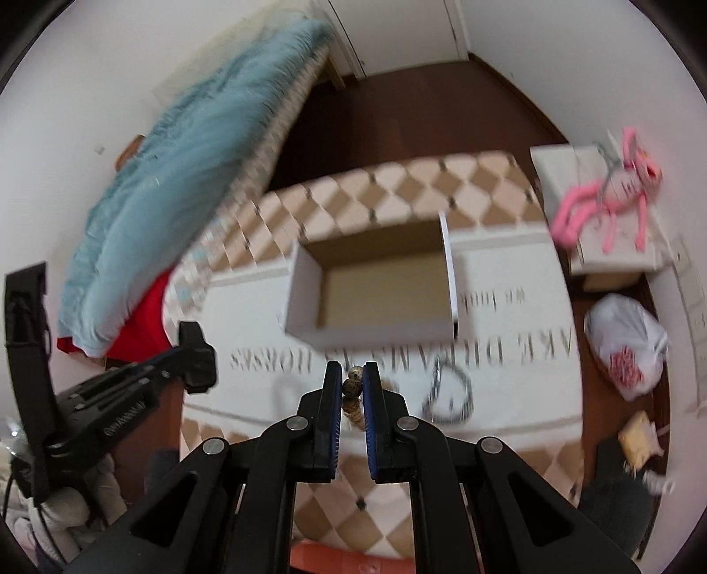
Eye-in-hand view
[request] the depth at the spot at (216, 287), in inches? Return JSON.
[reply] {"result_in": 18.2}
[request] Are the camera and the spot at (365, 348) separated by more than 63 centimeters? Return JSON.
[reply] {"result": false}
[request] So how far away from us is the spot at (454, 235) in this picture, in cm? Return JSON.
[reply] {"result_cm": 33.4}
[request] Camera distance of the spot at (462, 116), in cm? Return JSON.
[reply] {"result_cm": 106.6}
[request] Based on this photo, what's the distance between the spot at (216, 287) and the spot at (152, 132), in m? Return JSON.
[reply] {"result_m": 1.744}
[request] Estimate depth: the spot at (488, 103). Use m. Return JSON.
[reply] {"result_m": 1.052}
